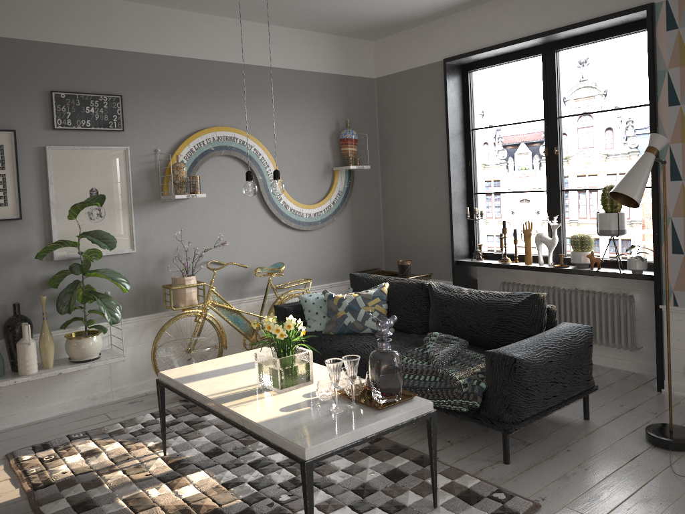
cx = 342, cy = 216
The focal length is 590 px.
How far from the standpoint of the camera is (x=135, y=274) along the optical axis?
454 centimetres

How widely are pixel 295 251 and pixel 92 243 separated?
1.95m

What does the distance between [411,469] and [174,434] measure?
1.53m

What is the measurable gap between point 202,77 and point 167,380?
8.65 feet

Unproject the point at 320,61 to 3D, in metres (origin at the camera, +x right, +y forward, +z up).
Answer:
(-0.21, 5.65, 1.48)

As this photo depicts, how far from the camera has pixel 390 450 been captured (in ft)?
10.8

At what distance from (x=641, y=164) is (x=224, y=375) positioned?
2504mm

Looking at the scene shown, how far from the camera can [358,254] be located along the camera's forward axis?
19.5ft

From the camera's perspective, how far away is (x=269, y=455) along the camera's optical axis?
10.9 ft

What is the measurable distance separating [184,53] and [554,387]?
12.0 feet

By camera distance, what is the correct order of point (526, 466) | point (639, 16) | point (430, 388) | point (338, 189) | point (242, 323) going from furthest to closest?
point (338, 189), point (242, 323), point (639, 16), point (430, 388), point (526, 466)

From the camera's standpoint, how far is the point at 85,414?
4.16 meters

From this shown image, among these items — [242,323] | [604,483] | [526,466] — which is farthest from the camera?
[242,323]

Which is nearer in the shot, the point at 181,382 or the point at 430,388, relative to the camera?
the point at 181,382

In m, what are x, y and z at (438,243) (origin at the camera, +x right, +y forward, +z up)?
(0.90, 5.57, -0.25)

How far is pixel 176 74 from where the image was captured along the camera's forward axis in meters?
4.75

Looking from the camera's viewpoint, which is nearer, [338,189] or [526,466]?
[526,466]

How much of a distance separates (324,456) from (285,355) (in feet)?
2.60

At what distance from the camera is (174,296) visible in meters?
4.55

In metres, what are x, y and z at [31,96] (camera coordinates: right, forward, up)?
(-2.15, 4.09, 0.83)

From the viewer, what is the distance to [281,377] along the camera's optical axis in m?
2.87

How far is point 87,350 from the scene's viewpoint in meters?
4.04

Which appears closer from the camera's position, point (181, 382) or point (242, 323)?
point (181, 382)
